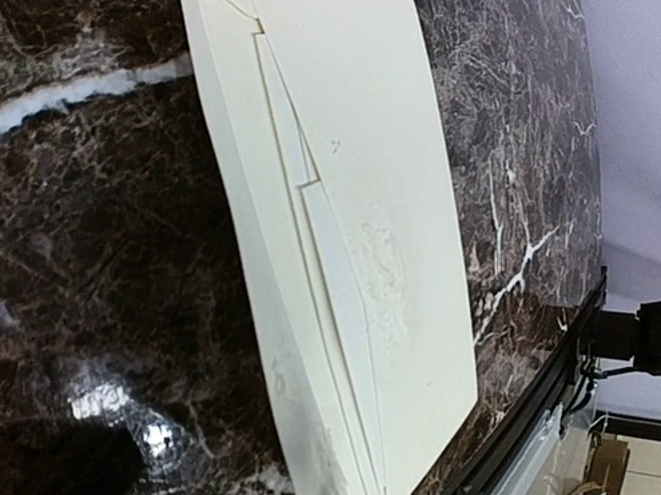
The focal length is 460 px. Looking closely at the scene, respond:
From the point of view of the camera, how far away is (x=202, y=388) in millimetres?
112

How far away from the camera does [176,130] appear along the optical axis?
10.4 cm

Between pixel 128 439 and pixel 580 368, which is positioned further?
pixel 580 368

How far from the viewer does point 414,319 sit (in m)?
0.182

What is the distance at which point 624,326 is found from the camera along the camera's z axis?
484 millimetres

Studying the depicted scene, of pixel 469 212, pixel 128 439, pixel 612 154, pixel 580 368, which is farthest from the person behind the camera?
pixel 612 154

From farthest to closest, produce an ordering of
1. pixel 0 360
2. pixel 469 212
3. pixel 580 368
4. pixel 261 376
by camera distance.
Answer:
1. pixel 580 368
2. pixel 469 212
3. pixel 261 376
4. pixel 0 360

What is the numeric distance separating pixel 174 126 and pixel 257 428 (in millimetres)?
87

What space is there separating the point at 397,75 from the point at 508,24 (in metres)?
0.176

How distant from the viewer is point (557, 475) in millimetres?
496

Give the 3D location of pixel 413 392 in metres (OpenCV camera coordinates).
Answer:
(0.035, 0.061, 0.186)

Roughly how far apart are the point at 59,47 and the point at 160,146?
0.034 metres

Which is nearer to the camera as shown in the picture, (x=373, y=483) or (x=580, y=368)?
(x=373, y=483)

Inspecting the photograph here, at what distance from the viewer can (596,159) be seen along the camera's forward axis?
0.579 meters

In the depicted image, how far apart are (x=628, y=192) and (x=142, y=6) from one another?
30.23 inches

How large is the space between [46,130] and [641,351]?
0.587 m

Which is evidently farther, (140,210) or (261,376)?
(261,376)

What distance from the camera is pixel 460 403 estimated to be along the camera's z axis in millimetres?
226

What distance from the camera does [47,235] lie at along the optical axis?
0.268ft

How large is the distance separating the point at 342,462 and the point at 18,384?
0.116m

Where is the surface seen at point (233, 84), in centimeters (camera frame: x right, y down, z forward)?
(-2.6, -4.3, 11.5)

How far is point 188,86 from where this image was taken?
0.106 metres

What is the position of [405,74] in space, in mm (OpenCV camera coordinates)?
(30, -70, 175)
